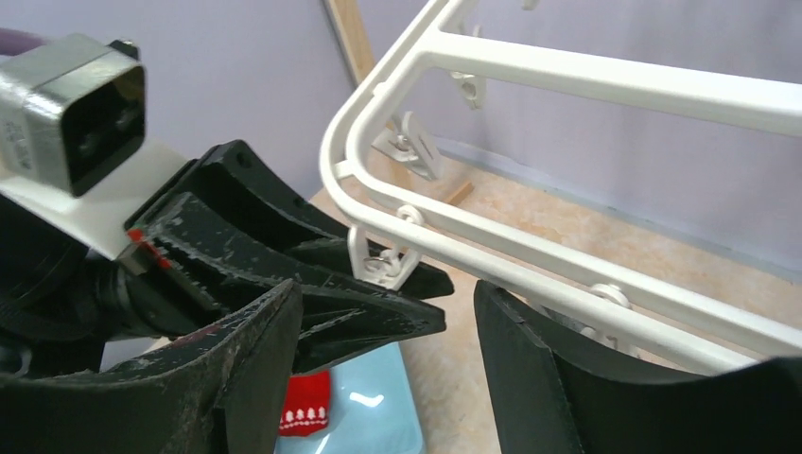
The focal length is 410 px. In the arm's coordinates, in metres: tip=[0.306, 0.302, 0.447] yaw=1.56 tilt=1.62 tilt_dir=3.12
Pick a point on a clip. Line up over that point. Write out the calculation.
Clip: at (383, 263)
Going straight down, the gripper lands at: (409, 333)
Gap right in the picture ≈ -0.008 m
Gap up in the picture ≈ 0.027 m
Picture right, in the arm's axes = (cos(yaw), sin(yaw)) = (cos(1.56), sin(1.56)) = (0.011, 1.000)
Picture up, in the arm's axes = (-sin(yaw), cos(yaw)) = (-1.000, 0.011)
Move = gap right * picture right + gap up * picture up = -0.008 * (0.011, 1.000) + 0.027 * (-1.000, 0.011) = (-0.027, -0.008) m
Goal = tip + move = (0.306, 0.302) + (-0.027, -0.008) = (0.279, 0.294) m
Length of the move = sqrt((-0.027)^2 + (-0.008)^2) = 0.028 m
Already lined up (within 0.02 m)? 0.028 >= 0.02, so no
